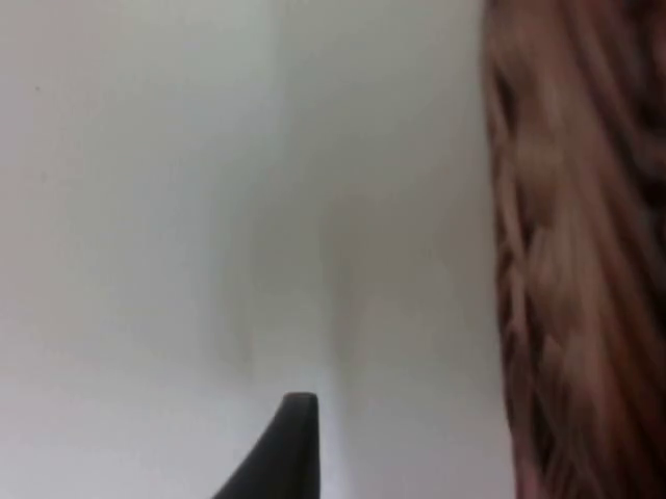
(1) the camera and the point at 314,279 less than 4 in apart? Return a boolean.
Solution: false
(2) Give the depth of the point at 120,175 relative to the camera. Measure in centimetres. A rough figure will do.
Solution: around 13 cm
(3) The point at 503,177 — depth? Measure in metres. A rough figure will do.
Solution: around 0.15 m
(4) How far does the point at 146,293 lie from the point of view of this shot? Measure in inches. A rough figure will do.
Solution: around 5 in
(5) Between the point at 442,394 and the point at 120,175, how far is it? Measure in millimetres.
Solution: around 92 mm
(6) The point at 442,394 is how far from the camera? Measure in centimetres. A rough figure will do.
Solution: around 16 cm
